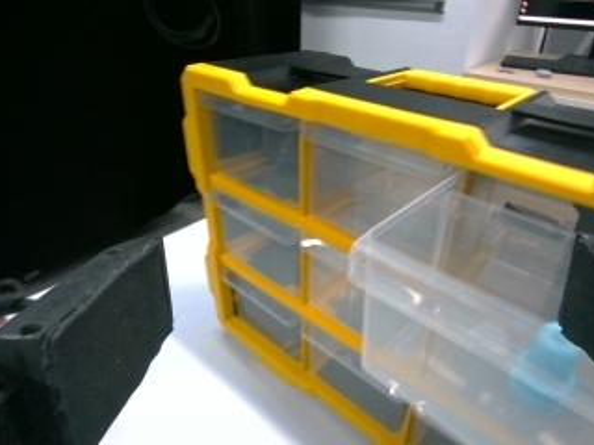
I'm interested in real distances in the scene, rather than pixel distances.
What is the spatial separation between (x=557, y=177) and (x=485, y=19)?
1.373m

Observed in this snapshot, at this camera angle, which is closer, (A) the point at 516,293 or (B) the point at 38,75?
(A) the point at 516,293

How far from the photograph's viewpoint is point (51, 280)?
161.0cm

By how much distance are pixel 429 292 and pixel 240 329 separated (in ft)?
1.216

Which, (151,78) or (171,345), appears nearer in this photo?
(171,345)

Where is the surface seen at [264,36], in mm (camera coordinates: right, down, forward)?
(-144, -846, 1839)

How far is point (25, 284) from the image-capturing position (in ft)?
5.068

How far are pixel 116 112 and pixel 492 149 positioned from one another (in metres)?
1.628

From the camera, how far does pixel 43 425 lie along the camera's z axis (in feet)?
0.208

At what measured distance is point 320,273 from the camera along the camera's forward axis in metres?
0.340

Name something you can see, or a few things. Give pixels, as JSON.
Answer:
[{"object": "drawer", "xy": [453, 269]}]

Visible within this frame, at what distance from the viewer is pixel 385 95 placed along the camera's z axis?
262 mm

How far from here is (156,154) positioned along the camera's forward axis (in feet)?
5.828

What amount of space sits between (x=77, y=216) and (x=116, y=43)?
25.84 inches

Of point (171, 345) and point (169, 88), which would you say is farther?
point (169, 88)

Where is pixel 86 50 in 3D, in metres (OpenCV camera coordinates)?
(-0.714, -0.585, 1.422)

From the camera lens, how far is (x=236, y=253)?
1.406 feet

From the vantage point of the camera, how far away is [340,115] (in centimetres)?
25.1
